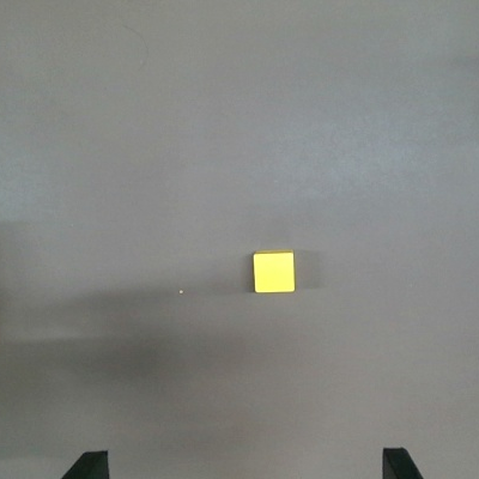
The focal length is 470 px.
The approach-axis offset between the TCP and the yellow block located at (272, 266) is 0.420 metres.
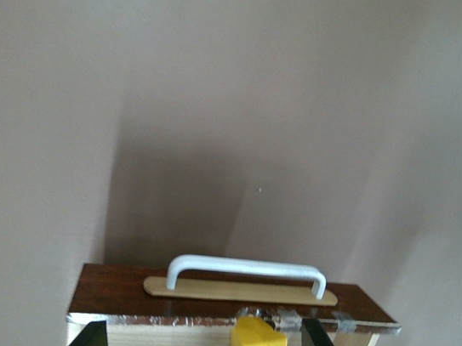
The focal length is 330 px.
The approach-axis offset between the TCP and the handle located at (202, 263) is 0.139 metres.
